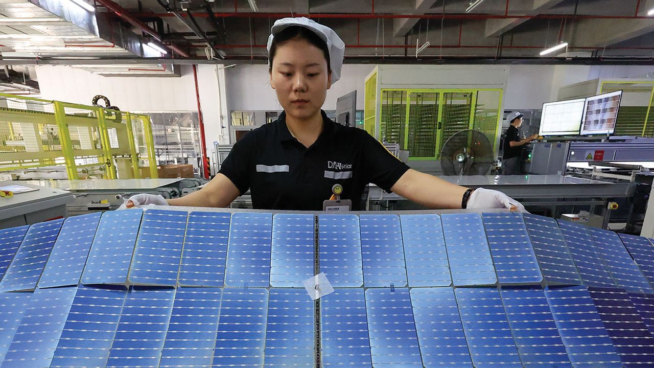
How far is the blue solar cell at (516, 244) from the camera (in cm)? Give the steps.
Opposite edges: (502, 212), (521, 284)
Real span ≈ 23.4 cm
Span in the image = √((521 - 502)² + (284 - 212)²) = 74 px
Focal length ≈ 250 px
Depth = focal length · real span / span in the image = 250 · 23.4 / 74 = 79.1 cm
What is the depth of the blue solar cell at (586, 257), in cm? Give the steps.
Opposite edges: (568, 221), (601, 287)
Real span ≈ 24.1 cm
Span in the image = √((601 - 568)² + (287 - 221)²) = 74 px
Depth = focal length · real span / span in the image = 250 · 24.1 / 74 = 81.4 cm
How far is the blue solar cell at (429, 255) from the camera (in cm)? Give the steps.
Opposite edges: (421, 214), (430, 286)
Real span ≈ 23.0 cm
Span in the image = √((430 - 421)² + (286 - 214)²) = 73 px
Depth = focal length · real span / span in the image = 250 · 23.0 / 73 = 78.8 cm
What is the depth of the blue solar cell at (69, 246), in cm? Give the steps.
Opposite edges: (100, 213), (38, 287)
Real span ≈ 29.3 cm
Span in the image = √((100 - 38)² + (287 - 213)²) = 97 px
Depth = focal length · real span / span in the image = 250 · 29.3 / 97 = 75.5 cm
